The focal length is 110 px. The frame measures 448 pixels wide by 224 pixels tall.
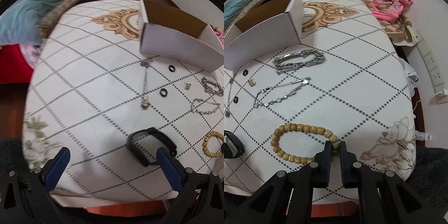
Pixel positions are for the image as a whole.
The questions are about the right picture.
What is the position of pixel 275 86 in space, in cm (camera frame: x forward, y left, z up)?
(13.7, 9.0, 3.9)

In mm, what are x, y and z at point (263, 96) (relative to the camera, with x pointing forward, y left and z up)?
(135, 111, 25)

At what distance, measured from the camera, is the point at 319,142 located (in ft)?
0.42

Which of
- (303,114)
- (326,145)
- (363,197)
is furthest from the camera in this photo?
(303,114)

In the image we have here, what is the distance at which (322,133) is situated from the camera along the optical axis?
0.13 metres

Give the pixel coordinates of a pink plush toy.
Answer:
(387, 10)

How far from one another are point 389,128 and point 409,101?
5.7 cm

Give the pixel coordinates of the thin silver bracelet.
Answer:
(280, 94)

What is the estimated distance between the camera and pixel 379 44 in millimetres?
148

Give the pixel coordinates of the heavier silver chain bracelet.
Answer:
(299,59)

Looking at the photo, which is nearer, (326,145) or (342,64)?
(326,145)

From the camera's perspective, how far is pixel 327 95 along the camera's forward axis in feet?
0.44

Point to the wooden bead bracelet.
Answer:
(303,143)

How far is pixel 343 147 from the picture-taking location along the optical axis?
0.11 meters

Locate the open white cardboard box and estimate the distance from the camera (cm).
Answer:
(261, 39), 10.8 cm

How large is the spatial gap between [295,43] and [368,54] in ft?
0.40

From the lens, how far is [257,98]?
134 millimetres

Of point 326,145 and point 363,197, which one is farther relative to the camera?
point 326,145

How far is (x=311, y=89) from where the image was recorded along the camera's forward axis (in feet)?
0.45

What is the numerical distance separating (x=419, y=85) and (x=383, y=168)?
0.64 metres

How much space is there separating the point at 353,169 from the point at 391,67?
0.15 meters

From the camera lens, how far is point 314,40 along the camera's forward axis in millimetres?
147

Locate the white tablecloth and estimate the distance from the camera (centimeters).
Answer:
[353, 89], 13.6 centimeters
